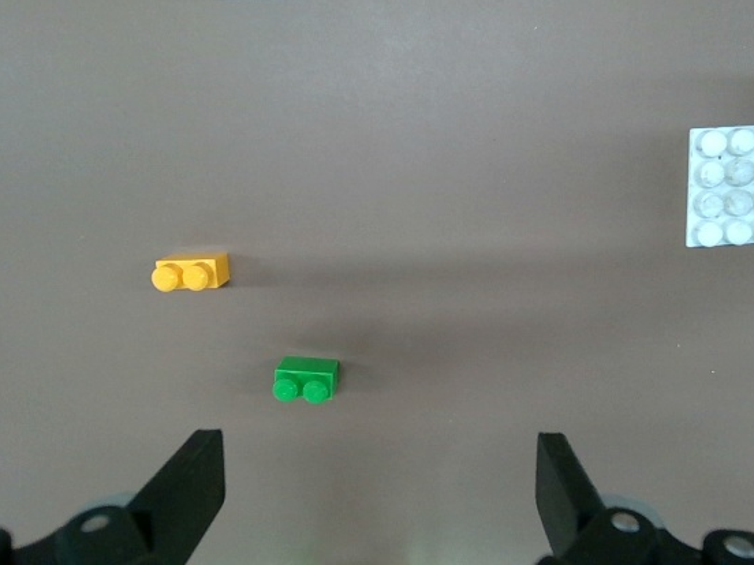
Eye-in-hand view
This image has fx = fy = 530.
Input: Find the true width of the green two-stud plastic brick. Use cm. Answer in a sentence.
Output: The green two-stud plastic brick measures 6.6 centimetres across.
